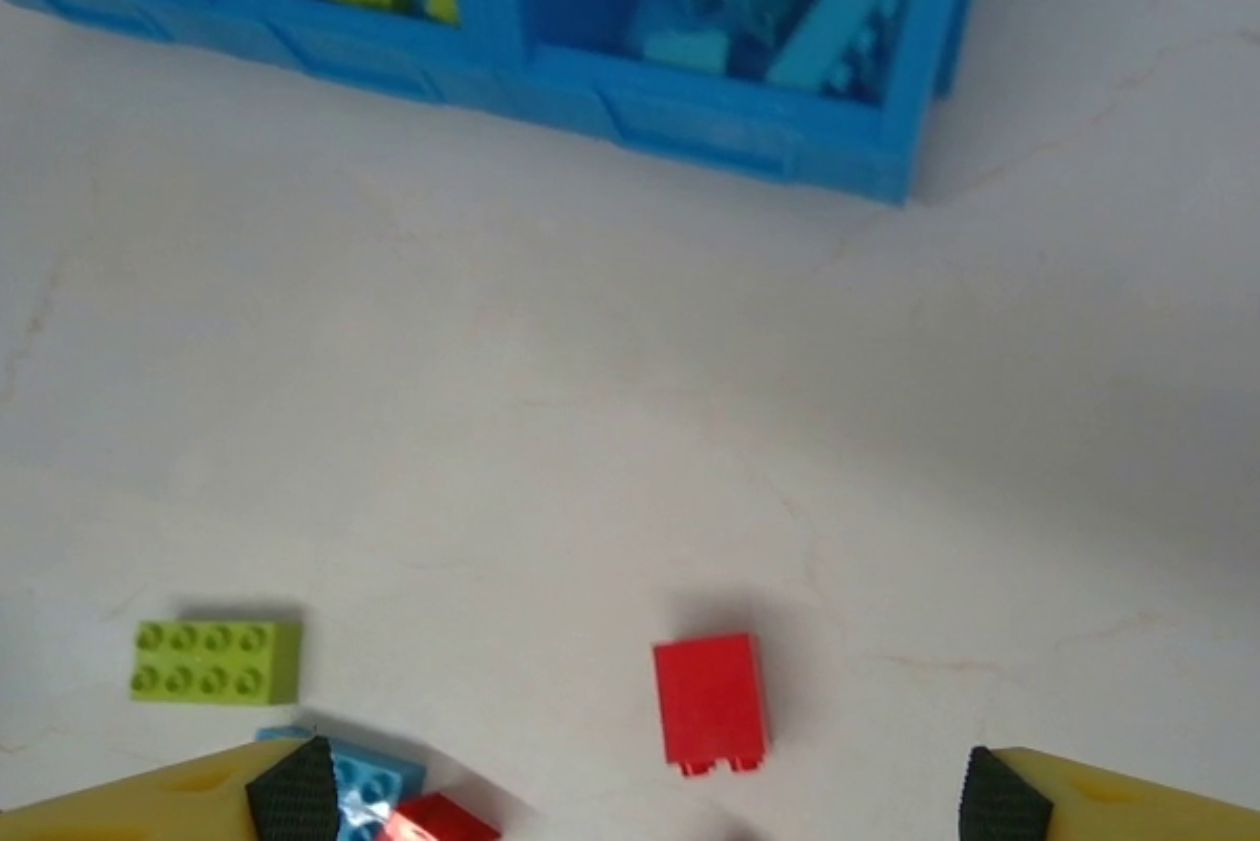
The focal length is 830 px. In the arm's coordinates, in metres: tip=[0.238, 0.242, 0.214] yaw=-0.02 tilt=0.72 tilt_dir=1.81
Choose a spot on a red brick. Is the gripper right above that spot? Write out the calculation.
Red brick: pixel (711, 701)
Going straight down, the gripper lands at: (767, 715)
Gap right in the image ≈ -0.017 m
Gap up in the image ≈ 0.004 m
Image right, in the arm's axes = (cos(yaw), sin(yaw)) = (cos(-0.02), sin(-0.02)) = (1.000, -0.020)
Image up, in the arm's axes = (-sin(yaw), cos(yaw)) = (0.020, 1.000)
Move = gap right * image right + gap up * image up = -0.017 * (1.000, -0.020) + 0.004 * (0.020, 1.000) = (-0.017, 0.004) m
Target = tip + move = (0.238, 0.242) + (-0.017, 0.004) = (0.221, 0.246) m
Length of the move = sqrt((-0.017)^2 + 0.004^2) = 0.017 m
Lined up (within 0.02 m)? 0.017 < 0.02, so yes
